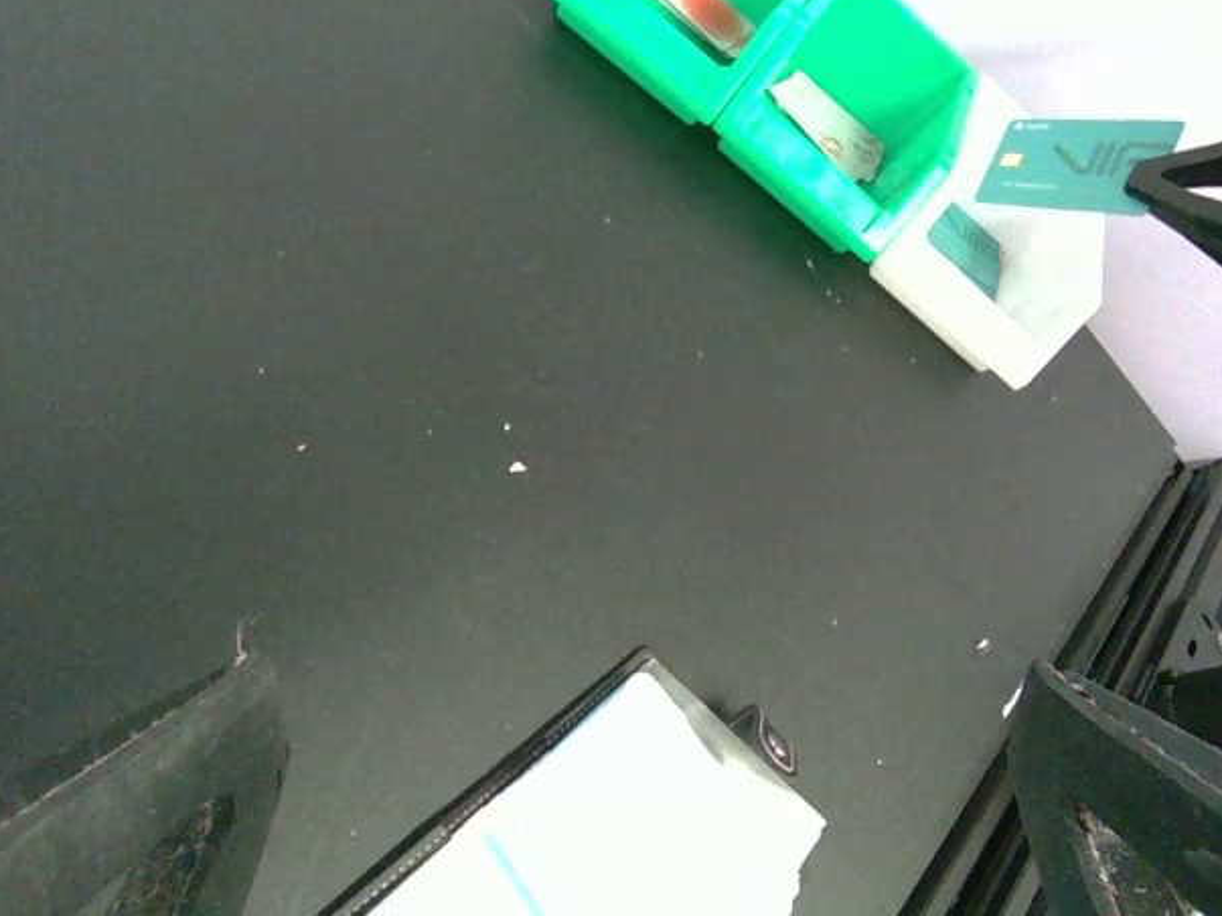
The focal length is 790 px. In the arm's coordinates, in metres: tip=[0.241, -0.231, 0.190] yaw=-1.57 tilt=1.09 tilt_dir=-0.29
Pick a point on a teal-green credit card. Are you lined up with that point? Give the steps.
Teal-green credit card: at (1058, 165)
Going straight down, the gripper lands at: (349, 836)
Error right in the picture ≈ 0.265 m
Error up in the picture ≈ 0.315 m
Picture right, in the arm's axes = (cos(yaw), sin(yaw)) = (cos(-1.57), sin(-1.57)) = (0.001, -1.000)
Picture up, in the arm's axes = (-sin(yaw), cos(yaw)) = (1.000, 0.001)
Move = error right * picture right + error up * picture up = 0.265 * (0.001, -1.000) + 0.315 * (1.000, 0.001) = (0.315, -0.265) m
New position = tip + move = (0.241, -0.231) + (0.315, -0.265) = (0.556, -0.496) m
Length of the move = sqrt(0.315^2 + (-0.265)^2) = 0.412 m
Lined up (within 0.02 m)? 0.412 >= 0.02, so no
